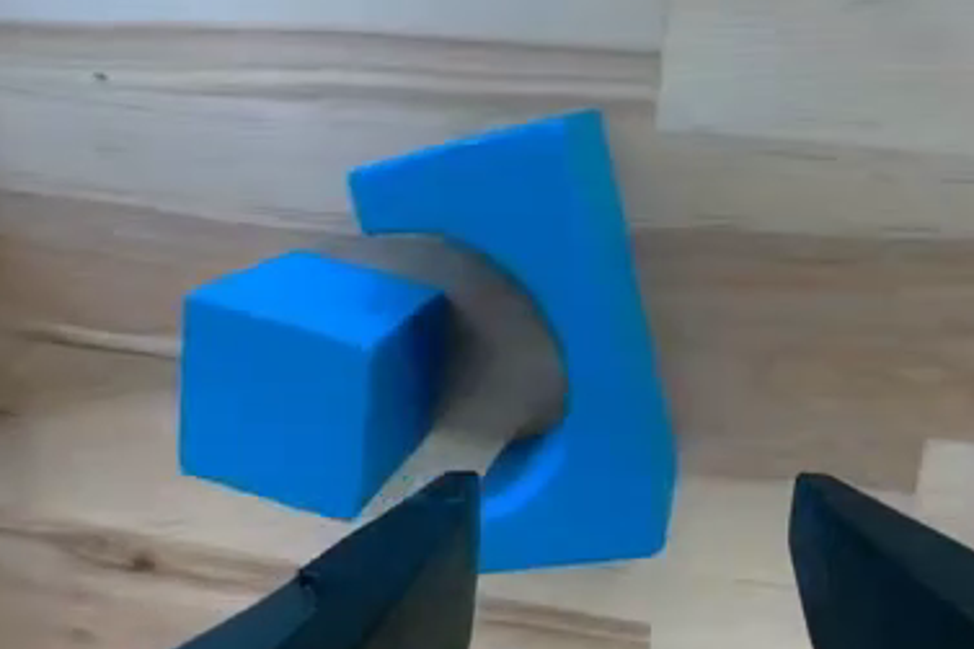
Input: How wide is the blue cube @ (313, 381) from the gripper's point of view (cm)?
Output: 4.3 centimeters
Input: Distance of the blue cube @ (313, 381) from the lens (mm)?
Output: 120 millimeters
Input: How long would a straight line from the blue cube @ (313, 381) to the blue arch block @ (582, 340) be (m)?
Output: 0.040 meters
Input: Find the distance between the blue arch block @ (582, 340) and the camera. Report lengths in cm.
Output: 11.1 centimeters
